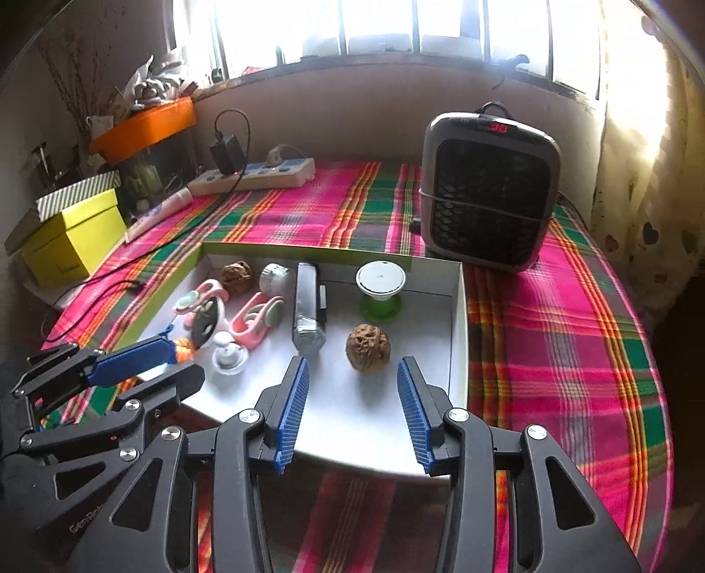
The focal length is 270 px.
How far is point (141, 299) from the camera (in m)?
0.243
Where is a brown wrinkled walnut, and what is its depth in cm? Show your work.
Pixel: (368, 349)
Edges: (357, 326), (378, 368)
Span in pixels = √((378 - 357)² + (368 - 326)²) = 47 px
Actual span ≈ 2.8 cm
Distance from the camera = focal length · actual span / span in pixels = 270 · 2.8 / 47 = 16.1 cm
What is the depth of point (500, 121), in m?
0.153
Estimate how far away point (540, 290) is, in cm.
20.7
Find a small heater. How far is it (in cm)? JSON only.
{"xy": [490, 172], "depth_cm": 16.8}
